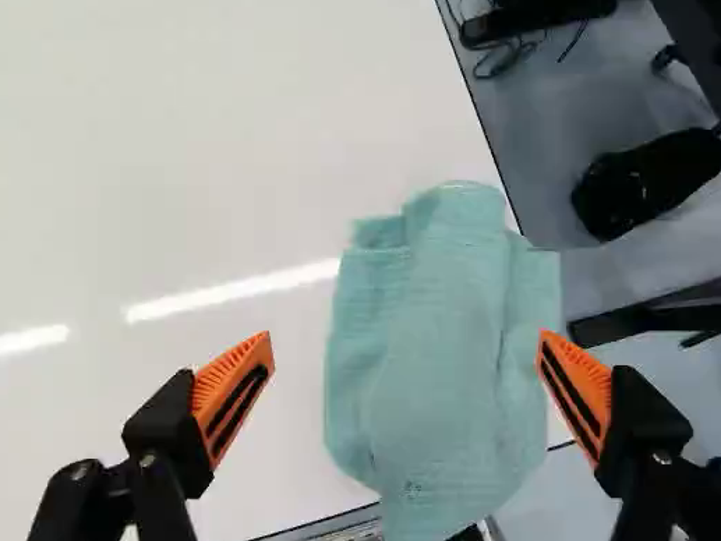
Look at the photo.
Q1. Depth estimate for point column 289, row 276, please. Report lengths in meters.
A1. Approximately 0.286 m

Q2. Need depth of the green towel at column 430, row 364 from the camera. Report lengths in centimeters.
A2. Approximately 20.8 cm

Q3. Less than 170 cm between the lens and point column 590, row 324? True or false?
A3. True

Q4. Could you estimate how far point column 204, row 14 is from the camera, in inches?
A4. Approximately 13.6 in

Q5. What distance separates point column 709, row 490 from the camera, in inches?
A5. Approximately 3.4 in

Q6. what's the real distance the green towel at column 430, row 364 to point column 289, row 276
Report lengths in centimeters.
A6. Approximately 14.0 cm

